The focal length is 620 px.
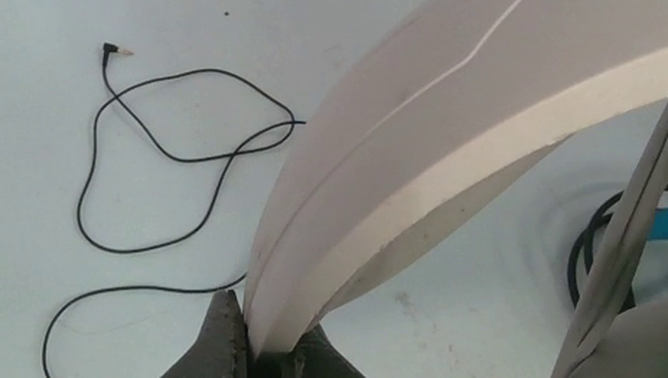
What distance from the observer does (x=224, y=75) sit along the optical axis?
58.4 centimetres

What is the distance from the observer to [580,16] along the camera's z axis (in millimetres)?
88

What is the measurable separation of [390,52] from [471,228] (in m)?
0.434

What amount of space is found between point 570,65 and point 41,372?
0.456m

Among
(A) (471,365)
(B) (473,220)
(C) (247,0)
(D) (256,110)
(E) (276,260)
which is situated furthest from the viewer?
(C) (247,0)

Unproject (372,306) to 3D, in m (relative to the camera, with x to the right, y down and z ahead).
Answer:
(0.029, 0.092, 0.484)

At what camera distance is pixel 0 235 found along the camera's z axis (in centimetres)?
48.4

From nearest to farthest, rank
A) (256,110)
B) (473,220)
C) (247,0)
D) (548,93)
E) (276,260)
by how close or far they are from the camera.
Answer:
(548,93), (276,260), (473,220), (256,110), (247,0)

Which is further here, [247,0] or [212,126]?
[247,0]

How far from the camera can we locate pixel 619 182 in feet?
1.841

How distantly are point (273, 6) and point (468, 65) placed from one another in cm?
57.1

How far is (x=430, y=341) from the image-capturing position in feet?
1.558

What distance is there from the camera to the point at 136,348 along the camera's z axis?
1.475ft

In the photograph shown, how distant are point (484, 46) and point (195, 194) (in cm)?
45.0

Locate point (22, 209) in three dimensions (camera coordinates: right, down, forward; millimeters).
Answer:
(-262, 17, 498)

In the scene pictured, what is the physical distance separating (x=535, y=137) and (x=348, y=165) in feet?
0.091

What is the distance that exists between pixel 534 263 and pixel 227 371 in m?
0.460

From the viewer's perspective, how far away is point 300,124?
566 millimetres

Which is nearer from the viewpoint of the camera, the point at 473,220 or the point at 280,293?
the point at 280,293

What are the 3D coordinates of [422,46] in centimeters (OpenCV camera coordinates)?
(1.4, -2.2, 10.2)

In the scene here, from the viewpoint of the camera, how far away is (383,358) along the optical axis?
46.4cm

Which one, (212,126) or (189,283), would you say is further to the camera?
(212,126)

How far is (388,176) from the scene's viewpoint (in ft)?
0.294
